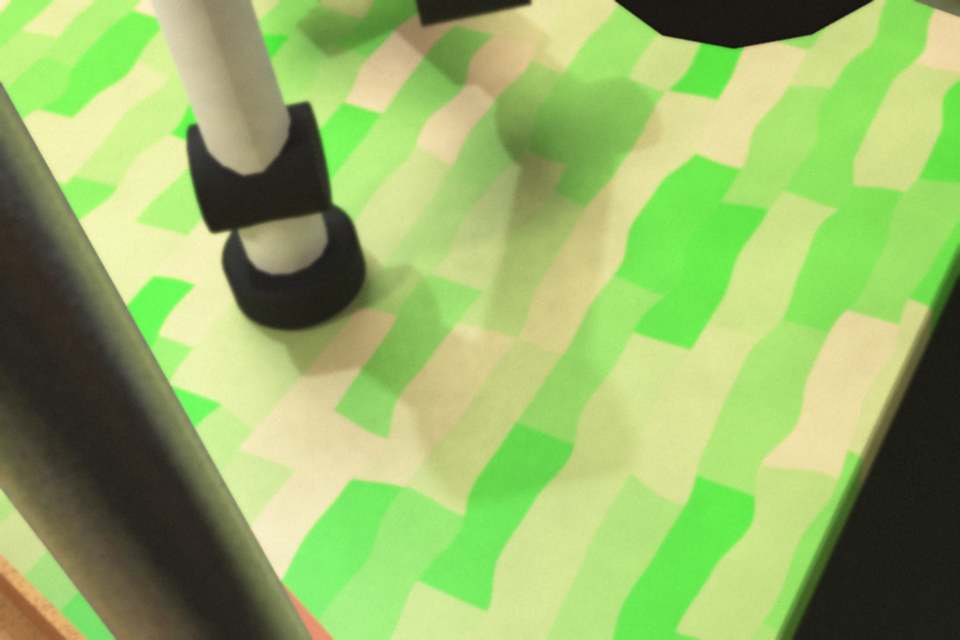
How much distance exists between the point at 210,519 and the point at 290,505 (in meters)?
0.447

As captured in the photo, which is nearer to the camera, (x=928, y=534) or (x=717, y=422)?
(x=717, y=422)

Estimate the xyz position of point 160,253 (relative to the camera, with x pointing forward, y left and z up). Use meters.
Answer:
(0.993, 0.201, 0.042)

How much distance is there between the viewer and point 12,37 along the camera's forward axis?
115.6 centimetres

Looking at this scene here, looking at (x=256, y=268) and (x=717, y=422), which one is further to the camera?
(x=256, y=268)

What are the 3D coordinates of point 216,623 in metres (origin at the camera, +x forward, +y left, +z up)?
(0.433, 0.072, -0.083)

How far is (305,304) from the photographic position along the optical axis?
0.916m

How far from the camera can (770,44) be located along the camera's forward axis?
103.4 centimetres

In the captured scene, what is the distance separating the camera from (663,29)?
28.3cm

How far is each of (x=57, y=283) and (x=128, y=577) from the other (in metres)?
0.101

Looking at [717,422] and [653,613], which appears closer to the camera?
[653,613]

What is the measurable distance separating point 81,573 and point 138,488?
38 millimetres

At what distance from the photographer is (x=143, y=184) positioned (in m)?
1.036

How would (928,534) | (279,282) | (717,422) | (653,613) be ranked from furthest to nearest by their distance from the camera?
1. (928,534)
2. (279,282)
3. (717,422)
4. (653,613)

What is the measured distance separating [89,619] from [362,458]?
0.549 feet

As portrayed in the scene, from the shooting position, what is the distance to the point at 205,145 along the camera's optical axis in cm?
85.8

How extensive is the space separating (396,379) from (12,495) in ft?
1.723

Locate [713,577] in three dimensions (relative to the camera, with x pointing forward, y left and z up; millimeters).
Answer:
(793, -117, -129)

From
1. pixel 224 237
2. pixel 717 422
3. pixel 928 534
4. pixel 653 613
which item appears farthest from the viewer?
pixel 928 534

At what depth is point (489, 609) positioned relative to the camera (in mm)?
799

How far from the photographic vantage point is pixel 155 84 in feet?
3.604

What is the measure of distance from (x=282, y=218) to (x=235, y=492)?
15.4 centimetres

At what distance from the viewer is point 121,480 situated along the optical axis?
378mm
